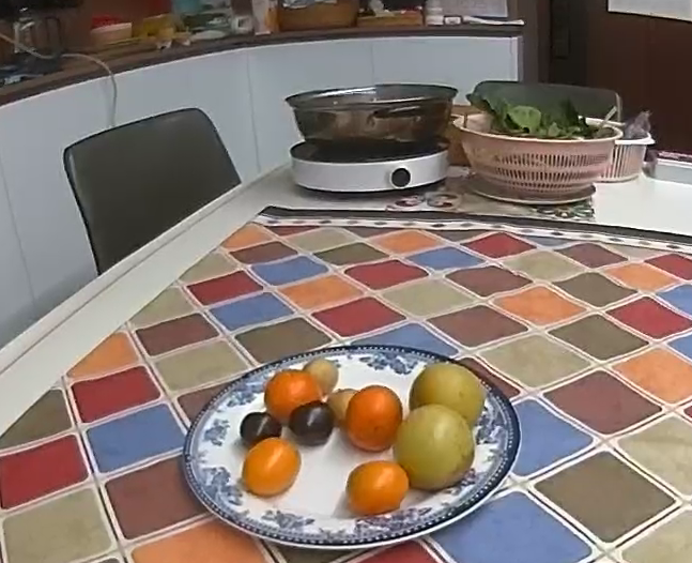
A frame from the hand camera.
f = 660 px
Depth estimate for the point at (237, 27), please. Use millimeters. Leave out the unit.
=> 2225
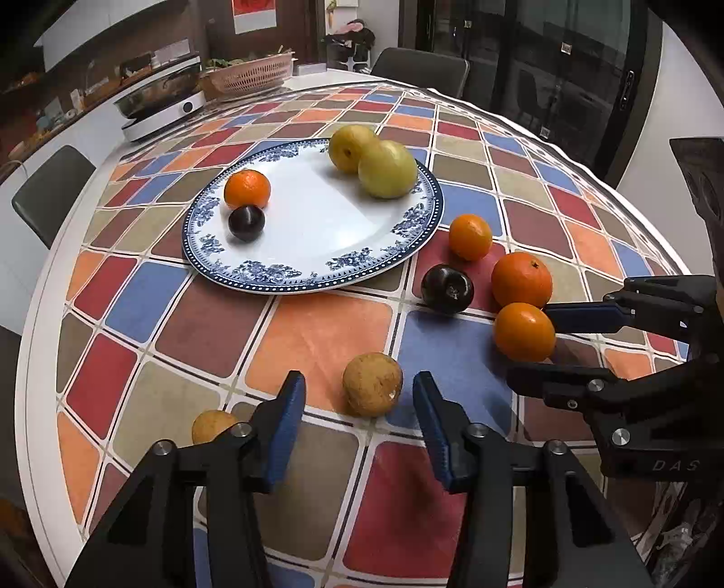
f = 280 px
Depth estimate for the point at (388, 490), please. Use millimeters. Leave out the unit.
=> 106
